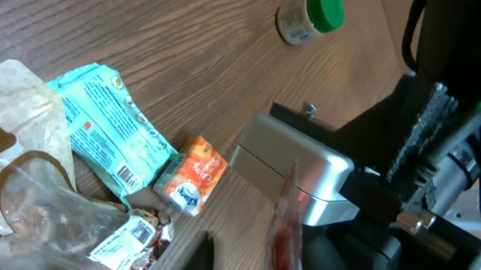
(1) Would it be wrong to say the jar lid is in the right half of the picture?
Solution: no
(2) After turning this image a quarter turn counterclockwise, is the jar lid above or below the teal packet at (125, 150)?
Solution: above
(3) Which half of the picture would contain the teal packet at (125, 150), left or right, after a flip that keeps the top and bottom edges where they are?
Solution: right
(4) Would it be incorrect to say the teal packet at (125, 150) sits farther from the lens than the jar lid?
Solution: yes
